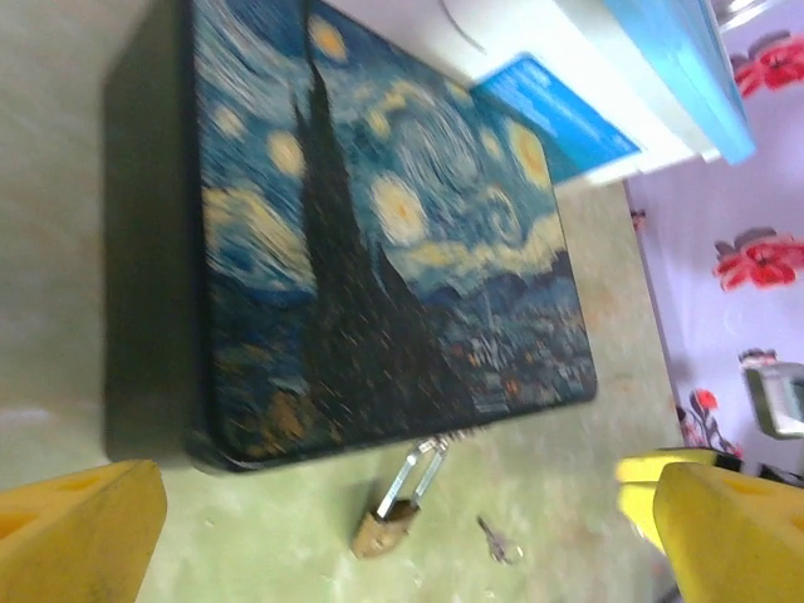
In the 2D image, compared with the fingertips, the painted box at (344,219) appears higher.
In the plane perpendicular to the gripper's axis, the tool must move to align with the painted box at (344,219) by 2.4 centimetres to the left and 1.2 centimetres up.
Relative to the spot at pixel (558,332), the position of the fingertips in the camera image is lower.
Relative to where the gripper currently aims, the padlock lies 1.0 centimetres to the left and 13.3 centimetres down.
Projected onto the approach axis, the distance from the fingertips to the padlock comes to 8.3 centimetres.
